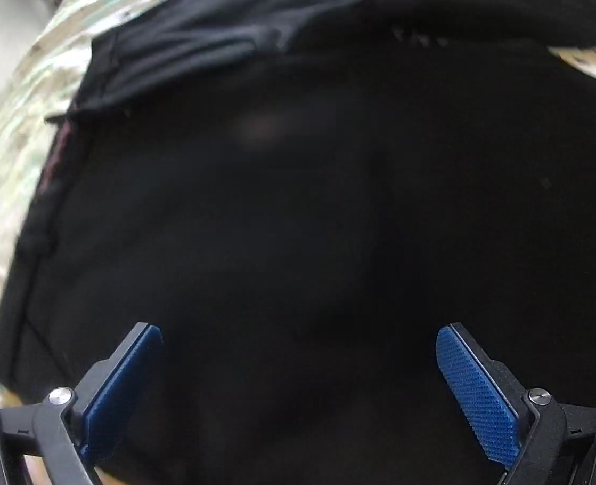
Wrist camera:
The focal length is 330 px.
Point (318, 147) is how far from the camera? 12.7 centimeters
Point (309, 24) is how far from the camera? 15.4 centimeters
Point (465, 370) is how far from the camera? 8.4 centimeters
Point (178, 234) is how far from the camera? 13.3 centimeters
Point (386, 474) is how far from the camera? 8.7 centimeters
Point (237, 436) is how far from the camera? 9.9 centimeters
